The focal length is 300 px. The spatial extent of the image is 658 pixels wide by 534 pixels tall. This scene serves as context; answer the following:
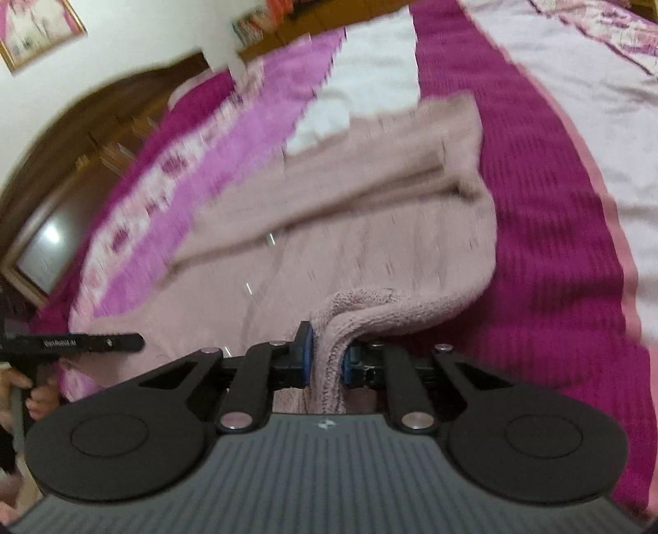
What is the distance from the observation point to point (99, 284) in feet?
2.135

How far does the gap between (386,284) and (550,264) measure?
0.127m

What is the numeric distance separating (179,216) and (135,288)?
0.686 feet

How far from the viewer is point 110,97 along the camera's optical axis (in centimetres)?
119.6

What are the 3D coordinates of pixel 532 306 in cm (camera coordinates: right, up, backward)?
(13.5, -3.3, -16.9)

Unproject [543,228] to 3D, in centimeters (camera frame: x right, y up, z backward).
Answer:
(16.4, 2.2, -19.1)

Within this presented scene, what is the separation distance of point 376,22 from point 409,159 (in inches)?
40.26

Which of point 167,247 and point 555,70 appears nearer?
point 555,70

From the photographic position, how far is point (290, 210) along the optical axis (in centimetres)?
36.3

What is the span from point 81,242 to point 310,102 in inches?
41.62

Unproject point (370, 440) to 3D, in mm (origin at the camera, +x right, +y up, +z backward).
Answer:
(8, -35, -51)

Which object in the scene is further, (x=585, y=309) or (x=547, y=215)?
(x=547, y=215)

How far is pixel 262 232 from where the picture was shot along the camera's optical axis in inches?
14.44

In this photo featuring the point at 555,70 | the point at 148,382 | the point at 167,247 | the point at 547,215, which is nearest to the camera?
the point at 148,382

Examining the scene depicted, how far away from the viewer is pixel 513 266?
18.7 centimetres

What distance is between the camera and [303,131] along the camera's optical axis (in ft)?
1.913

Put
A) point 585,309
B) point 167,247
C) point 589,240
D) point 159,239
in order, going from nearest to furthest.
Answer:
1. point 585,309
2. point 589,240
3. point 167,247
4. point 159,239

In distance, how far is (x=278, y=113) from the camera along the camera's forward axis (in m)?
0.804

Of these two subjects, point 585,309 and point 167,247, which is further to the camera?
point 167,247

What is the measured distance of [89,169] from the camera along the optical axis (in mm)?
1055

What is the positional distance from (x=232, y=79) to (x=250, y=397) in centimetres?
172.2

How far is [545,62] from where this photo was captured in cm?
32.2

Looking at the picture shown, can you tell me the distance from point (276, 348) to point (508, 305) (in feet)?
0.522
